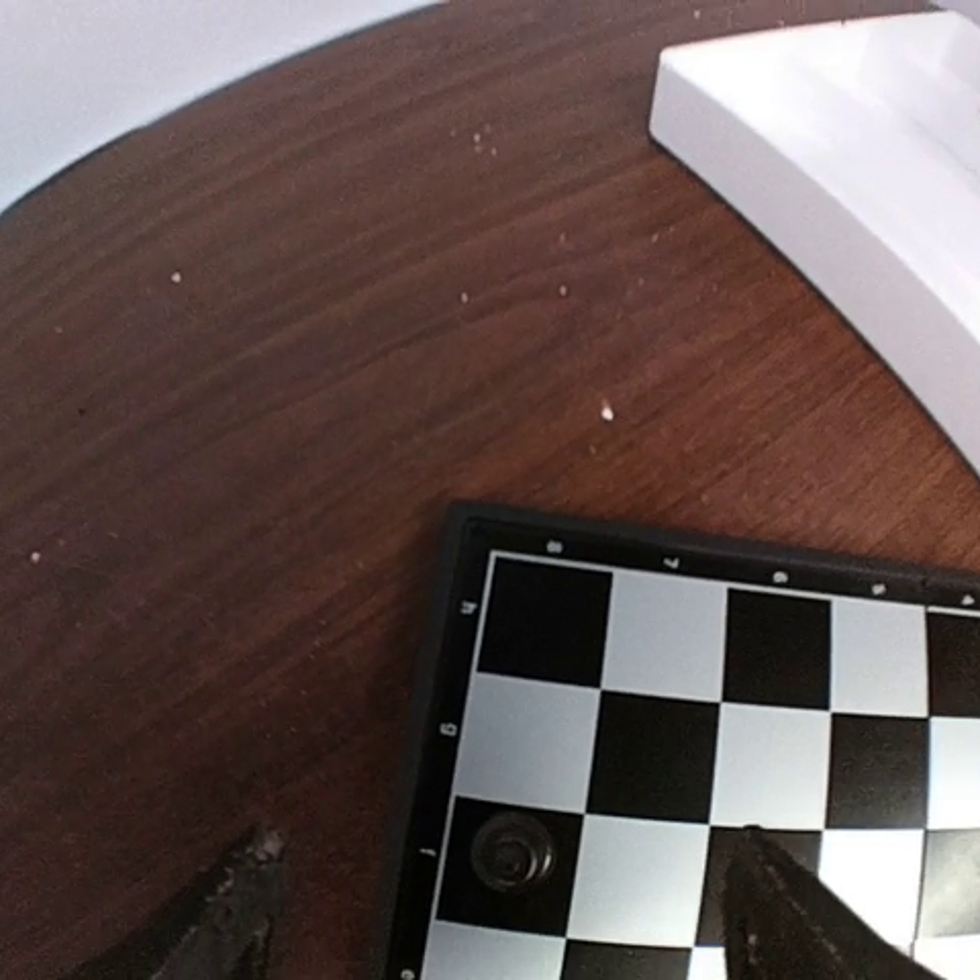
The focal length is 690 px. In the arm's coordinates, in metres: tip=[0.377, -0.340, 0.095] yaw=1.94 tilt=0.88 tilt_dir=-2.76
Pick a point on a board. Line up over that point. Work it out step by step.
Board: at (648, 693)
Going straight down, the gripper lands at: (508, 850)
Error right in the picture ≈ 0.035 m
Error up in the picture ≈ 0.039 m
Picture right, in the arm's axes = (cos(yaw), sin(yaw)) = (cos(1.94), sin(1.94)) = (-0.361, 0.933)
Picture up, in the arm's axes = (-sin(yaw), cos(yaw)) = (-0.933, -0.361)
Move = error right × picture right + error up × picture up = 0.035 × (-0.361, 0.933) + 0.039 × (-0.933, -0.361) = (-0.049, 0.019) m
New position = tip + move = (0.377, -0.340) + (-0.049, 0.019) = (0.328, -0.321) m
Length of the move = √((-0.049)² + 0.019²) = 0.053 m
Lined up already (within 0.02 m)? 0.053 ≥ 0.02, so no
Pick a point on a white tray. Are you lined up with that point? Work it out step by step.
White tray: at (846, 133)
Going straight down, the gripper lands at: (508, 850)
Error right in the picture ≈ 0.170 m
Error up in the picture ≈ 0.302 m
Picture right, in the arm's axes = (cos(yaw), sin(yaw)) = (cos(1.94), sin(1.94)) = (-0.361, 0.933)
Picture up, in the arm's axes = (-sin(yaw), cos(yaw)) = (-0.933, -0.361)
Move = error right × picture right + error up × picture up = 0.170 × (-0.361, 0.933) + 0.302 × (-0.933, -0.361) = (-0.343, 0.050) m
New position = tip + move = (0.377, -0.340) + (-0.343, 0.050) = (0.034, -0.290) m
Length of the move = √((-0.343)² + 0.050²) = 0.347 m
Lined up (within 0.02 m)? 0.347 ≥ 0.02, so no
